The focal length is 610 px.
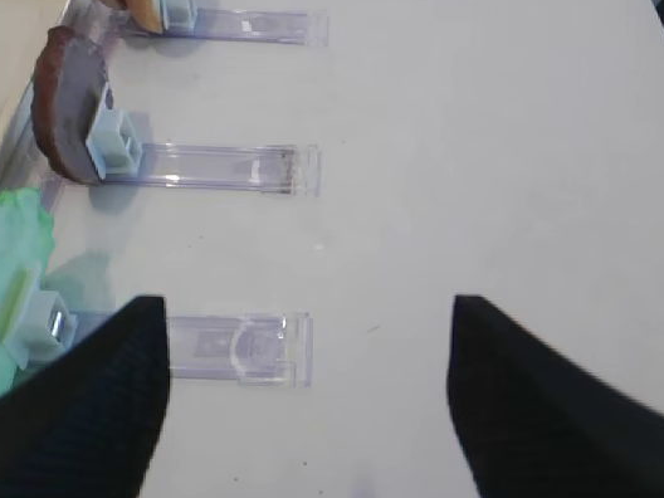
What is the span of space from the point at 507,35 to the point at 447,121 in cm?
10.8

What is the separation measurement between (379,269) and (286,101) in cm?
14.2

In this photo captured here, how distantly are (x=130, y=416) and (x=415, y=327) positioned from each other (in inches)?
9.22

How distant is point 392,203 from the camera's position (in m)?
0.364

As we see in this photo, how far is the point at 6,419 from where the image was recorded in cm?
7.5

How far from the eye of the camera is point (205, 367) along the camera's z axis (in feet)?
0.984

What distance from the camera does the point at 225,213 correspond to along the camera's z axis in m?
0.351

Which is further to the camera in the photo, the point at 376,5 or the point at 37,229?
the point at 376,5

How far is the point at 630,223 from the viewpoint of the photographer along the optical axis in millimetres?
373

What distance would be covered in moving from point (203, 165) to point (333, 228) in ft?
0.298

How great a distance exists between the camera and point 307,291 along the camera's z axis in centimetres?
32.7

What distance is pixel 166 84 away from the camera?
0.405 m

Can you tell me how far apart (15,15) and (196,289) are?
0.856 feet

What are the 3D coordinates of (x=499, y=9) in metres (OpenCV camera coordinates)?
(0.132, -0.188, 0.478)

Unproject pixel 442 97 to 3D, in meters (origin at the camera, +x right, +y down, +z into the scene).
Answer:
(0.076, -0.104, 0.420)

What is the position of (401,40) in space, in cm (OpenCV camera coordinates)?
(5.2, -15.4, 44.9)

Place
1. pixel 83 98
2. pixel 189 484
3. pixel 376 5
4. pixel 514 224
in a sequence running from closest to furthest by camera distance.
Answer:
1. pixel 189 484
2. pixel 83 98
3. pixel 514 224
4. pixel 376 5

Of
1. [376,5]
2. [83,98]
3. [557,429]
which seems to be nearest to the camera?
[557,429]

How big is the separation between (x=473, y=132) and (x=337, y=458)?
0.743 ft

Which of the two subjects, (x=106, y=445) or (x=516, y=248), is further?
(x=516, y=248)

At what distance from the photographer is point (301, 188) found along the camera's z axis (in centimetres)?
36.5

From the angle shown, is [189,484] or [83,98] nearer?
[189,484]

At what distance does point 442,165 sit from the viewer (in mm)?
385
